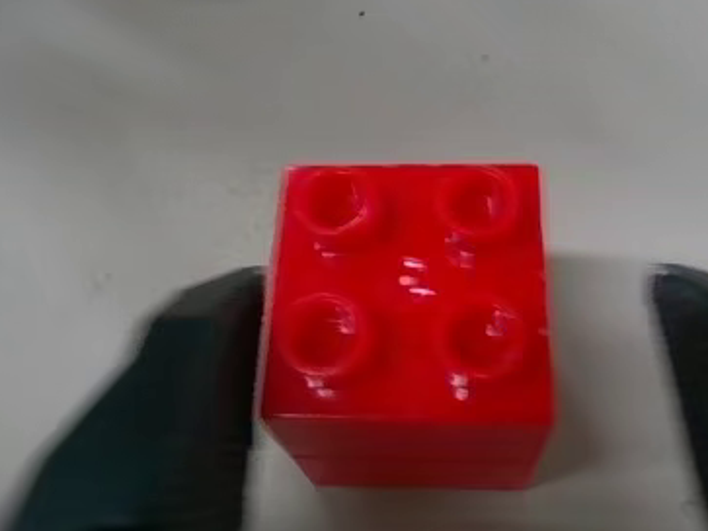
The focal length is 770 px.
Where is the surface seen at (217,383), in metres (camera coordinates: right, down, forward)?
(-0.014, 0.012, 0.084)

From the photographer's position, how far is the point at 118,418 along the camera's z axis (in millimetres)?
74

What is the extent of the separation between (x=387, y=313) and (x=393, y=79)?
0.233 feet

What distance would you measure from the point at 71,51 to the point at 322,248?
9.0 cm

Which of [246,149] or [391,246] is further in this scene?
[246,149]

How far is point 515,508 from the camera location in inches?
4.25

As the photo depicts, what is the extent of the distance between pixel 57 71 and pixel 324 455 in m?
0.098

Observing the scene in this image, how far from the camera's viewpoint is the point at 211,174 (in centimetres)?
13.9

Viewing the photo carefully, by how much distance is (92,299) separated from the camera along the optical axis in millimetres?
129

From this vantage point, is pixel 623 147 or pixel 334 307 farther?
pixel 623 147

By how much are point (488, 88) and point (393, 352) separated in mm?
74

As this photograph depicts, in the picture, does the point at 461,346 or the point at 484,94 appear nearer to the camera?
the point at 461,346

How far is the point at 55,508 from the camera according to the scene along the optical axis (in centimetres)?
6.7

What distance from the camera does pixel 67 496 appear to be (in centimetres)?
6.8

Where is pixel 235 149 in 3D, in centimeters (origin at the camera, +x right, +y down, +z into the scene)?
(-2.2, -2.1, 14.1)

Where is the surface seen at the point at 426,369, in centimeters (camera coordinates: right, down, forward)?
(0.8, 1.1, 8.6)

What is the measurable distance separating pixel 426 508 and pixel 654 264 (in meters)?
0.051

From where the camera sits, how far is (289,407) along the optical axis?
88 mm

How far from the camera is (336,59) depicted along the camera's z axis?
0.149 meters

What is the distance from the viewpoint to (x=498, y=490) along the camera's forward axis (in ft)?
0.358

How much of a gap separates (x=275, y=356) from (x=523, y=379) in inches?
1.11
